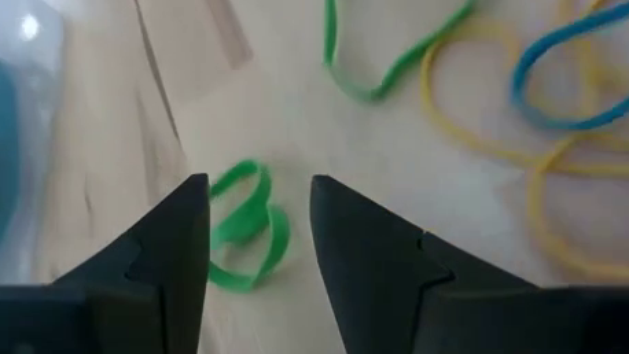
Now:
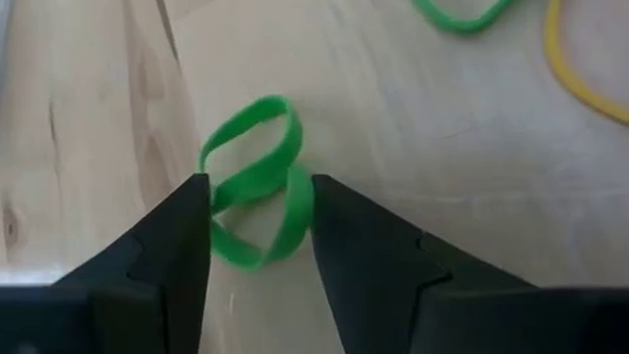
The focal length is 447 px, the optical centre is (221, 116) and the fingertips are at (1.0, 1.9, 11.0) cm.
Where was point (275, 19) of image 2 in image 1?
[245, 103]
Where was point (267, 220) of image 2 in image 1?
[254, 253]
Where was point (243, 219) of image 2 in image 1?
[235, 256]
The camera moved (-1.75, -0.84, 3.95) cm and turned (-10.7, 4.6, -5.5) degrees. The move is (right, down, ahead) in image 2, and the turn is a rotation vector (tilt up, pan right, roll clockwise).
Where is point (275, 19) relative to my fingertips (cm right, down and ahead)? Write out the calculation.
Same point in image 1: (245, 103)
Lens distortion: small
Without the rotation = (245, 103) rotated by (10.7, -4.6, 5.5) degrees = (214, 19)
Parallax in x = 214 - 275 = -61 px
Pixels from centre = 214 - 221 = -7 px
Depth = (focal length * move right - pixels from centre * move ahead) / parallax = (447 * (-1.75) - (-7) * 3.95) / (-61) = (-782.25 - (-27.65)) / (-61) = -754.6 / (-61) = 12.4 cm
Right of the camera = (x - centre x) * depth / focal length = (275 - 221) * 12.4 / 447 = 1.5 cm
Down from the camera = (y - centre y) * depth / focal length = (19 - 116) * 12.4 / 447 = -2.7 cm
Offset = (right, down, depth) - fingertips = (1.5, -2.7, 12.4) - (1.0, 1.9, 11.0) = (0.5, -4.6, 1.4) cm
Between the fingers? no
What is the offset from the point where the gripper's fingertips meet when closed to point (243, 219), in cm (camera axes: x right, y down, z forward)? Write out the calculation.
Same point in image 1: (235, 256)
Lens distortion: small
Without the rotation = (235, 256) rotated by (10.7, -4.6, 5.5) degrees = (190, 168)
Parallax in x = 190 - 243 = -53 px
Pixels from centre = 190 - 221 = -31 px
Depth = (focal length * move right - pixels from centre * move ahead) / parallax = (447 * (-1.75) - (-31) * 3.95) / (-53) = (-782.25 - (-122.45)) / (-53) = -659.8 / (-53) = 12.4 cm
Right of the camera = (x - centre x) * depth / focal length = (243 - 221) * 12.4 / 447 = 0.6 cm
Down from the camera = (y - centre y) * depth / focal length = (219 - 116) * 12.4 / 447 = 2.9 cm
Offset = (right, down, depth) - fingertips = (0.6, 2.9, 12.4) - (1.0, 1.9, 11.0) = (-0.4, 1.0, 1.4) cm
Between the fingers? maybe
